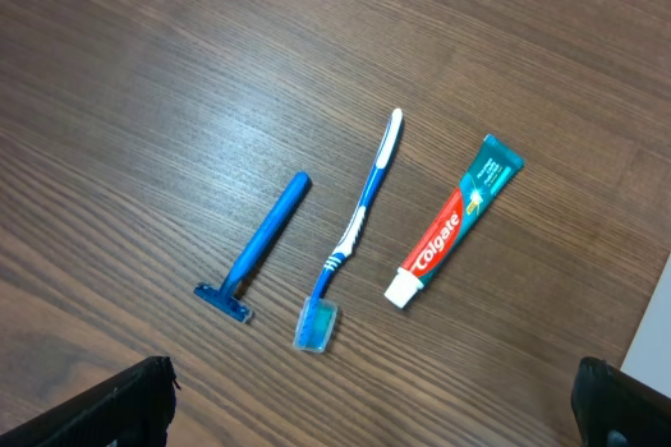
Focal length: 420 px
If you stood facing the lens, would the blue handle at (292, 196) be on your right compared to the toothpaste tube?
Yes.
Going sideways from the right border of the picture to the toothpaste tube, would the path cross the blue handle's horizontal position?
No.
